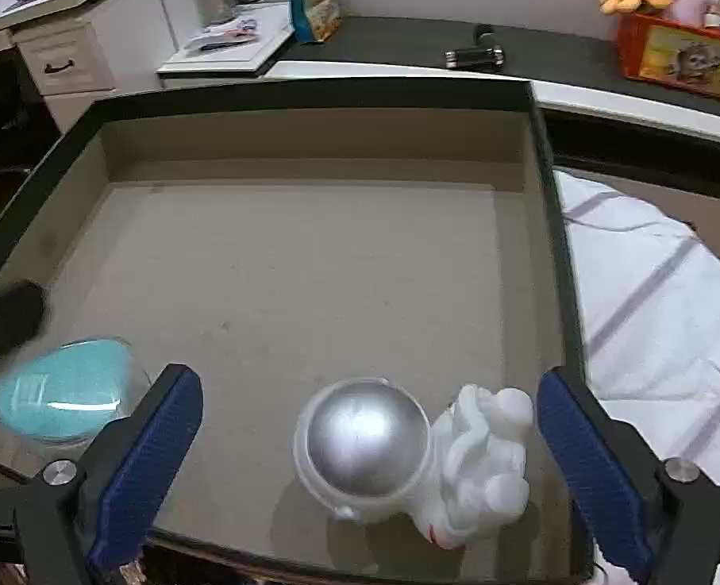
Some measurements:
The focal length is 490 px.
depth from camera for the spot at pixel (432, 271)
(in millimeters) A rough figure will do.
235

Find the depth of the spot at pixel (701, 183). (in millimeters) A rough figure will do.
838

How much distance separates the camera from the spot at pixel (111, 384) (millimeters)? A rough figure will do.
169

Find the distance between the spot at pixel (335, 326) and the camera. (in millimeters) A rough figure will do.
221

Tell me the depth offset from the spot at pixel (238, 531) to the spot at pixel (481, 223). (in millimeters) A rough figure will do.
81

